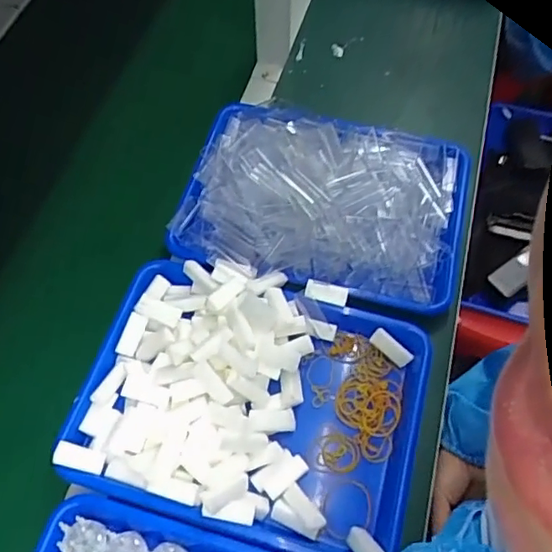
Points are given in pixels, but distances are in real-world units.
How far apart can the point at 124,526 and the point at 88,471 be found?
0.061 m

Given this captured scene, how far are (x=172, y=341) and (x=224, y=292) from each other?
0.076 metres

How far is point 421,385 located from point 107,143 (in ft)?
2.582

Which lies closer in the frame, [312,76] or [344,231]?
[344,231]

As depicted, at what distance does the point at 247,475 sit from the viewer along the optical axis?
0.527 meters

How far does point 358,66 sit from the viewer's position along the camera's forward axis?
2.714 feet

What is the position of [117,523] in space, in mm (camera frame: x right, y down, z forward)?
(-144, 225, 512)

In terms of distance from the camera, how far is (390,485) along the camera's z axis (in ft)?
1.775

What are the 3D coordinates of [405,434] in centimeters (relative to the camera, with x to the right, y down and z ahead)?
(13.0, 16.0, 56.4)

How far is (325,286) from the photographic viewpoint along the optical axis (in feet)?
1.991

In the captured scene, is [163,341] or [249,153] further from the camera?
[249,153]

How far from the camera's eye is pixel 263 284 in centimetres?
59.2

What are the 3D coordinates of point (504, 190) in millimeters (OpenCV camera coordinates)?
(439, -163, 1078)

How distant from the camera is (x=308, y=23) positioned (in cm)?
85.9

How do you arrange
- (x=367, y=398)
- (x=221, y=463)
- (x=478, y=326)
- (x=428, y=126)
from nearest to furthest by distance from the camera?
(x=221, y=463) < (x=367, y=398) < (x=428, y=126) < (x=478, y=326)

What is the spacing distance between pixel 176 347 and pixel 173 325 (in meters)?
0.045

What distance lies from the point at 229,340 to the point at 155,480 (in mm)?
144

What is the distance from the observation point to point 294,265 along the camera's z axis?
609mm

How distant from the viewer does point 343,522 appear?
0.522 m

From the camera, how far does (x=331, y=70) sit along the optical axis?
32.31 inches

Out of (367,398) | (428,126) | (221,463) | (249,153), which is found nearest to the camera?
(221,463)

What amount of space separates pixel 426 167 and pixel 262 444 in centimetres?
38.5

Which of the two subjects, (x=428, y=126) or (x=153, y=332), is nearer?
(x=153, y=332)
